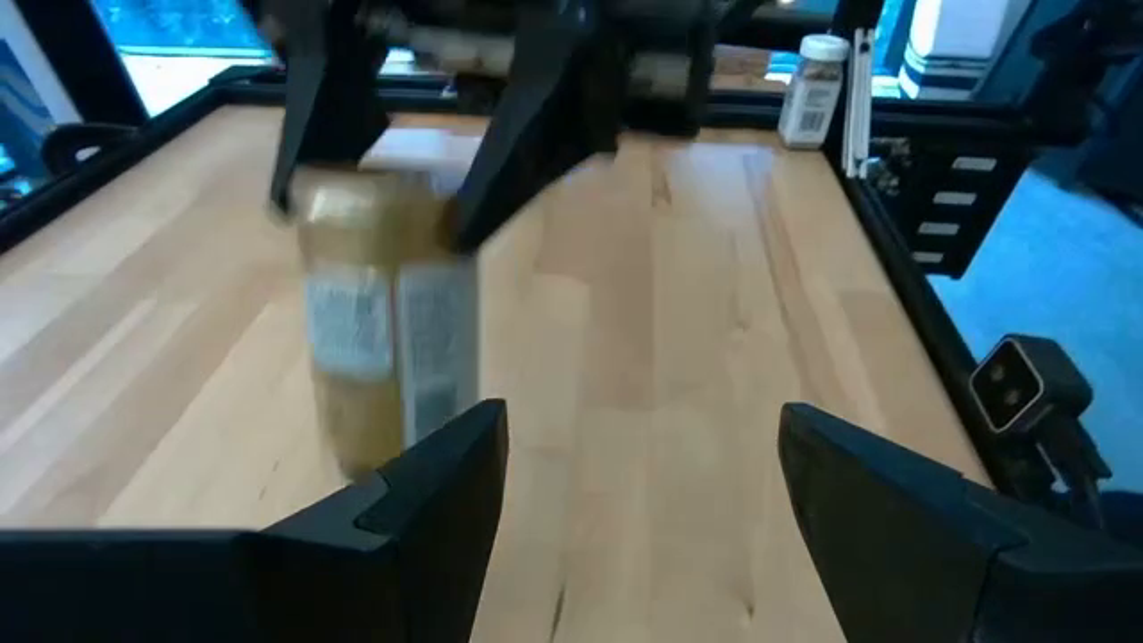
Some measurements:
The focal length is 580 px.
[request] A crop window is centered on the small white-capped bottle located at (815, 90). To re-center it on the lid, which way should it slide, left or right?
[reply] Left
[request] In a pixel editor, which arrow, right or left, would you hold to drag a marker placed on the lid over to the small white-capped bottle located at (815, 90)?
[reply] Right
